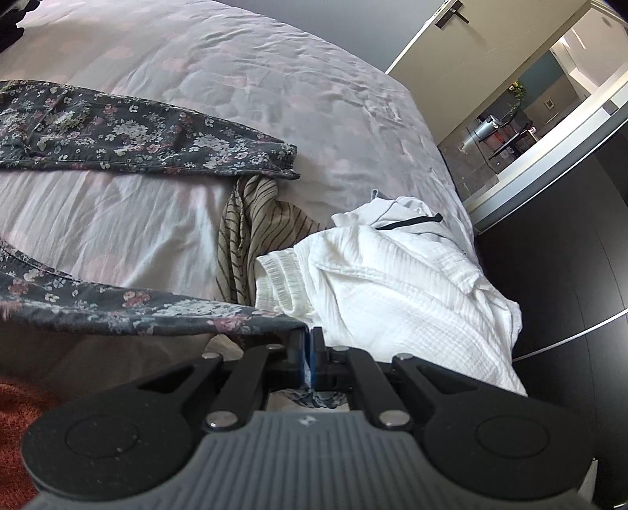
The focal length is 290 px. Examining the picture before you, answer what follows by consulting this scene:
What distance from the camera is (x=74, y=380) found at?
20.8 centimetres

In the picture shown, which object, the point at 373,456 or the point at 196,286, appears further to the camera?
the point at 196,286

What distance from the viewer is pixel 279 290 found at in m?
0.343

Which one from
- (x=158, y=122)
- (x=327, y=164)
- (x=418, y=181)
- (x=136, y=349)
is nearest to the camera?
(x=136, y=349)

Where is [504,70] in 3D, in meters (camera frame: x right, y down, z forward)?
(1.389, -1.376, 1.400)

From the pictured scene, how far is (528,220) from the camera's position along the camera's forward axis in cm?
131.7

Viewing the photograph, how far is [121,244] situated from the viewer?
295 mm

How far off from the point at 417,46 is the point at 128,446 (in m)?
2.074

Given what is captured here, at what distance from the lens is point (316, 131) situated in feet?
1.837

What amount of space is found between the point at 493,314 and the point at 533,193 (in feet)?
4.812

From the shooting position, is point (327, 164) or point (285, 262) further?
point (327, 164)

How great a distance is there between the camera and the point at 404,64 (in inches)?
59.69

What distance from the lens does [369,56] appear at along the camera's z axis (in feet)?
5.081

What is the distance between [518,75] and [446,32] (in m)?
0.703

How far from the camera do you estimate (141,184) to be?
1.100 feet

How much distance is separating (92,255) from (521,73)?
254.2 cm

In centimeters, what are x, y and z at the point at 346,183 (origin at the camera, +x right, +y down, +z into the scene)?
(6.8, -14.8, 53.0)

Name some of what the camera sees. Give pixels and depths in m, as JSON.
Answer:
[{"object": "beige striped garment", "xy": [251, 235], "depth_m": 0.354}, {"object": "bedsheet", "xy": [236, 59], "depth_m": 0.574}, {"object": "crumpled white textured garment", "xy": [393, 290], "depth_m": 0.328}]
